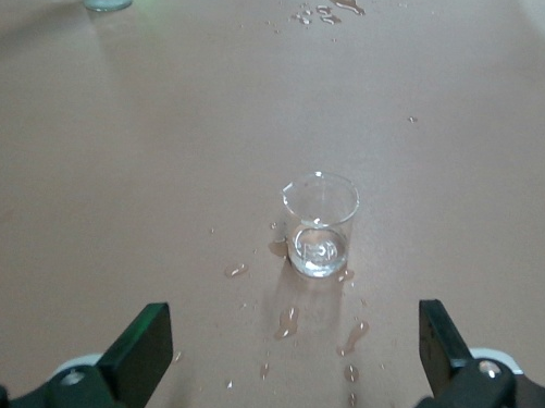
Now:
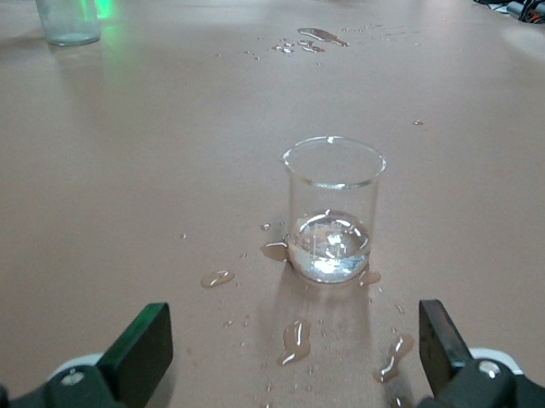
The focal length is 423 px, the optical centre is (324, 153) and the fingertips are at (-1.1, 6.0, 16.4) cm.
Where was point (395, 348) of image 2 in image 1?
[354, 331]
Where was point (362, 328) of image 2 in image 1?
[334, 314]
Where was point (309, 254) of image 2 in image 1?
[301, 256]
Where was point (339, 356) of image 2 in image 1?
[316, 334]
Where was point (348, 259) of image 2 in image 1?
[330, 261]
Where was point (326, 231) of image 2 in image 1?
[315, 240]
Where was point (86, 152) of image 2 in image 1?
[131, 144]
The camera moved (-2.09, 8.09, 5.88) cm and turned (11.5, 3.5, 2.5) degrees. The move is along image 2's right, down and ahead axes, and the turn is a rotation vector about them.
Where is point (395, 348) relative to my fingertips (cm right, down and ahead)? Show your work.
Match in image 1: (354, 331)
Lens distortion: small
With the camera's turn undone = (354, 331) rotated by (-11.5, -3.5, -2.5) degrees = (341, 440)
Shift in y = 440 - 348 = 92 px
Pixels from centre = 440 - 153 = 287 px
Depth = (focal length × move down - pixels from centre × move ahead) / shift = (423 × 8.09 - 287 × 5.88) / 92 = (3422.07 - 1687.56) / 92 = 1734.51 / 92 = 18.9 cm
Right of the camera = (x - centre x) × depth / focal length = (395 - 324) × 18.9 / 423 = 3.2 cm
Down from the camera = (y - centre y) × depth / focal length = (348 - 153) × 18.9 / 423 = 8.7 cm
From the fingertips = (right, down, depth) - fingertips = (3.2, 8.7, 18.9) - (-1.1, 6.0, 16.4) = (4.3, 2.7, 2.5) cm
Between the fingers? no
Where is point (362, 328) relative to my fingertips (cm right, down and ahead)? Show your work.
Match in image 1: (334, 314)
Lens distortion: small
With the camera's turn undone = (334, 314) rotated by (-11.5, -3.5, -2.5) degrees = (318, 421)
Shift in y = 421 - 328 = 93 px
Pixels from centre = 421 - 153 = 268 px
Depth = (focal length × move down - pixels from centre × move ahead) / shift = (423 × 8.09 - 268 × 5.88) / 93 = (3422.07 - 1575.84) / 93 = 1846.23 / 93 = 19.9 cm
Right of the camera = (x - centre x) × depth / focal length = (362 - 324) × 19.9 / 423 = 1.8 cm
Down from the camera = (y - centre y) × depth / focal length = (328 - 153) × 19.9 / 423 = 8.2 cm
From the fingertips = (right, down, depth) - fingertips = (1.8, 8.2, 19.9) - (-1.1, 6.0, 16.4) = (2.9, 2.2, 3.5) cm
Between the fingers? no
